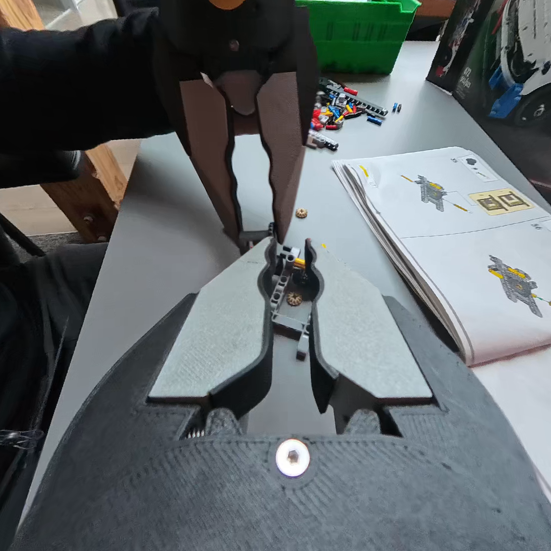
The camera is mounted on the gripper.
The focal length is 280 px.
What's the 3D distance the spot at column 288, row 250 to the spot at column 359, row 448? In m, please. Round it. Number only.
0.20

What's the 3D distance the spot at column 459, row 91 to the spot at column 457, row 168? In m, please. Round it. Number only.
0.22

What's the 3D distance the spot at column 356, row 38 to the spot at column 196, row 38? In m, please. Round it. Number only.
0.46

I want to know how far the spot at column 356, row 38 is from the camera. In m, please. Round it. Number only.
0.46

